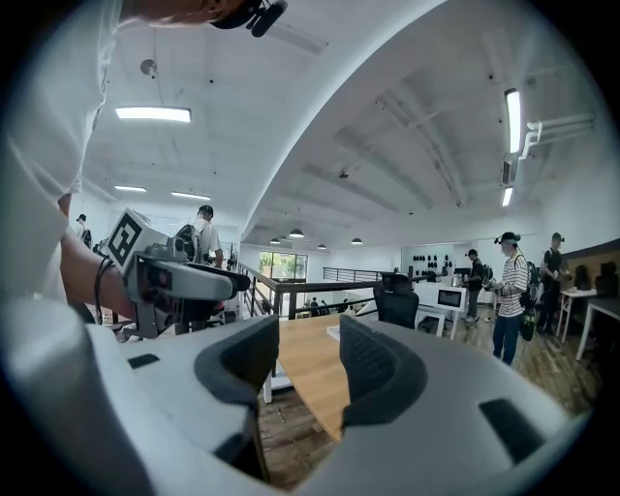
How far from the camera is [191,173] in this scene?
3991 millimetres

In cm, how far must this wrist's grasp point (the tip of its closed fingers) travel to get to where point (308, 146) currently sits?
145.1

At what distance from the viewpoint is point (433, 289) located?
54.17 inches

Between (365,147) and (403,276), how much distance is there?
3.001m

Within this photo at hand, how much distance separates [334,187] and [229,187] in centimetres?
396.9

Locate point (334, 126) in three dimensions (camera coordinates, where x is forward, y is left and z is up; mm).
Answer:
(944, -202, 942)

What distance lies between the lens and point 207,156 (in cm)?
327.9

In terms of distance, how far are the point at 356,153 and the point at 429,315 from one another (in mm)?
3475

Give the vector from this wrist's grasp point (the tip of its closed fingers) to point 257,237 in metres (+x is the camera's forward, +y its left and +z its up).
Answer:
(7.943, 2.927, 0.578)

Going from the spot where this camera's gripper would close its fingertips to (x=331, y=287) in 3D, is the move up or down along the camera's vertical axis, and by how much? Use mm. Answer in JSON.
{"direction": "down", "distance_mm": 348}

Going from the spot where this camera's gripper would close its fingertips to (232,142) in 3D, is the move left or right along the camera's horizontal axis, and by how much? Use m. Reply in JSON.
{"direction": "left", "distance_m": 1.840}

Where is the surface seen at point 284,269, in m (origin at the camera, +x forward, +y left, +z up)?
(8.389, 1.427, -1.326)

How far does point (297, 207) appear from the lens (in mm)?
6046

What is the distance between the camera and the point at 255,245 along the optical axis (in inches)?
315.91

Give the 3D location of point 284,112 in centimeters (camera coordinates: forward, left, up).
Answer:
(214.9, 45.7, 251.0)

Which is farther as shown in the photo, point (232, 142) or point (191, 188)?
point (191, 188)

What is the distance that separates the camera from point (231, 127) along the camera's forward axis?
2.423 meters

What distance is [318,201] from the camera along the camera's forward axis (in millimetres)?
5787

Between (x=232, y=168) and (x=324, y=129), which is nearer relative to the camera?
(x=324, y=129)

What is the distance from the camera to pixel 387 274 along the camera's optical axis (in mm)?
1303

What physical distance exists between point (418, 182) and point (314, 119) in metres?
4.423

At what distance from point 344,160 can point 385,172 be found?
49.56 inches

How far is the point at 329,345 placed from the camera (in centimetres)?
72.9

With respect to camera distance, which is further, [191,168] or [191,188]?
[191,188]

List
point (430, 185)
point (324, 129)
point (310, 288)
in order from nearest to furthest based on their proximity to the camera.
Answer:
point (324, 129) → point (310, 288) → point (430, 185)

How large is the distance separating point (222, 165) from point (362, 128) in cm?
394.1

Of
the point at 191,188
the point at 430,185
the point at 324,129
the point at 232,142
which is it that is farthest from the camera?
the point at 191,188
